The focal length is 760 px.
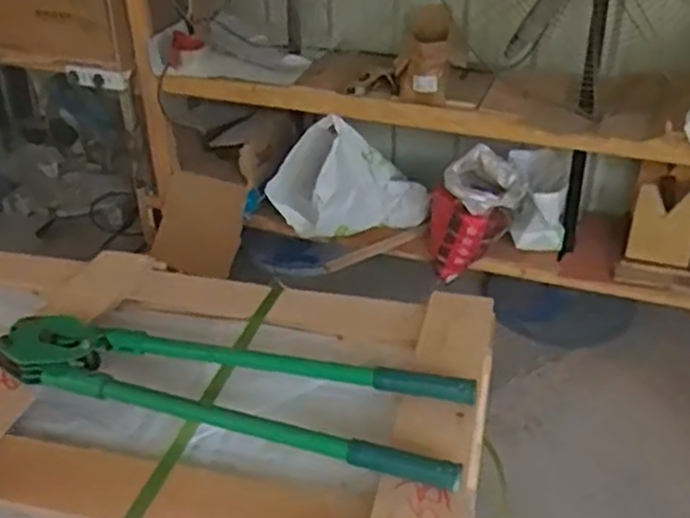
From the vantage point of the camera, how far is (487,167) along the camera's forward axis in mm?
2127

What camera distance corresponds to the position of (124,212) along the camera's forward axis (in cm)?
267.5

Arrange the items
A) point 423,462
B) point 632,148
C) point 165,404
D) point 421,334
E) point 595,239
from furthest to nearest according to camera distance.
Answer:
point 595,239 > point 632,148 > point 421,334 > point 165,404 > point 423,462

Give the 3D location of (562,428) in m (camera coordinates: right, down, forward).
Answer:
(0.541, 0.422, 1.902)

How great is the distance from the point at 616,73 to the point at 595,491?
1232 millimetres

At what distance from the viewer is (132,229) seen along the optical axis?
2.681 m

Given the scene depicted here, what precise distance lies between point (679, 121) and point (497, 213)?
0.496 meters

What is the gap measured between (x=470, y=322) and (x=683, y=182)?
1545 mm

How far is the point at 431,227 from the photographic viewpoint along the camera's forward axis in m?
2.216

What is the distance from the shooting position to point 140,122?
93.00 inches

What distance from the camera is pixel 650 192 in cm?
206.0

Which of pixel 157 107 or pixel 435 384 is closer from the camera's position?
pixel 435 384

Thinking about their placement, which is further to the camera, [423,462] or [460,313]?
[460,313]

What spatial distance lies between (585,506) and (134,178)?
5.302 feet

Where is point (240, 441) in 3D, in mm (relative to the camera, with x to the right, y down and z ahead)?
(-108, 188, 786)

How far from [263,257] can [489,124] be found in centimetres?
82.9

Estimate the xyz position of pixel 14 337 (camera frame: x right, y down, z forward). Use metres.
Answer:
(-0.369, 0.088, 0.846)

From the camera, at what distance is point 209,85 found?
85.93 inches

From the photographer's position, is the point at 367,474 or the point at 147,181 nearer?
the point at 367,474

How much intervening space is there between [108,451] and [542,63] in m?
1.639

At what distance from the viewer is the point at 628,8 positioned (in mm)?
2170

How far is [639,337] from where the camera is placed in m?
2.162

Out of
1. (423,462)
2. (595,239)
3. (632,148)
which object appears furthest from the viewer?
(595,239)
